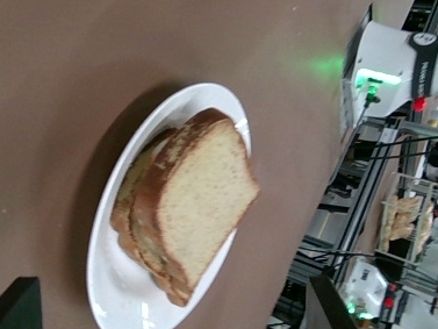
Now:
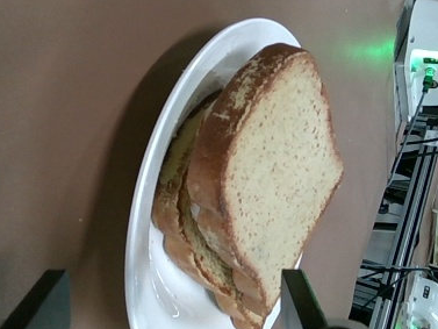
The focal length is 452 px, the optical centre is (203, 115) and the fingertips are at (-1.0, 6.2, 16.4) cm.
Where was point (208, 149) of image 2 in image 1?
[148, 187]
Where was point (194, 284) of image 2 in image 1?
[139, 268]
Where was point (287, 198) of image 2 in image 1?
[208, 214]
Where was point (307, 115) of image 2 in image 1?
[226, 159]
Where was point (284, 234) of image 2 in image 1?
[204, 238]
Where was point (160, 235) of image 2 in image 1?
[116, 234]
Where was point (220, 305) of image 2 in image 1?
[158, 284]
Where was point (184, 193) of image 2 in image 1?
[133, 209]
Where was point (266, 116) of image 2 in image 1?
[192, 165]
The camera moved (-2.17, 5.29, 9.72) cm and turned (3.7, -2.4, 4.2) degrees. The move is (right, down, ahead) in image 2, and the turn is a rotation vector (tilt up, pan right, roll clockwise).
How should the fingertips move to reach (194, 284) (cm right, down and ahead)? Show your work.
Same point in image 1: (139, 268)
Lens distortion: small
Without the rotation = (139, 268) rotated by (-3.7, 2.4, -4.2) degrees = (170, 304)
Parallax in x = 170 - 194 = -24 px
Pixels from centre = 170 - 203 = -33 px
Depth = (focal length * move right - pixels from centre * move ahead) / parallax = (452 * (-2.17) - (-33) * 9.72) / (-24) = (-980.84 - (-320.76)) / (-24) = -660.08 / (-24) = 27.5 cm
Right of the camera = (x - centre x) * depth / focal length = (194 - 203) * 27.5 / 452 = -0.5 cm
Down from the camera = (y - centre y) * depth / focal length = (284 - 115) * 27.5 / 452 = 10.3 cm
Offset = (right, down, depth) - fingertips = (-0.5, 10.3, 27.5) - (-1.0, 6.2, 16.4) = (0.5, 4.1, 11.1) cm
Between the fingers? no
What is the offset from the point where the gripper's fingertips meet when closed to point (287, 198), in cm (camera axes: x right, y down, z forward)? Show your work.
Same point in image 1: (208, 214)
Lens distortion: small
Without the rotation = (208, 214) rotated by (-3.7, 2.4, -4.2) degrees = (236, 244)
Parallax in x = 236 - 287 = -51 px
Pixels from centre = 236 - 203 = 33 px
Depth = (focal length * move right - pixels from centre * move ahead) / parallax = (452 * (-2.17) - 33 * 9.72) / (-51) = (-980.84 - 320.76) / (-51) = -1301.6 / (-51) = 25.5 cm
Right of the camera = (x - centre x) * depth / focal length = (287 - 203) * 25.5 / 452 = 4.7 cm
Down from the camera = (y - centre y) * depth / focal length = (198 - 115) * 25.5 / 452 = 4.7 cm
Offset = (right, down, depth) - fingertips = (4.7, 4.7, 25.5) - (-1.0, 6.2, 16.4) = (5.7, -1.5, 9.1) cm
Between the fingers? no
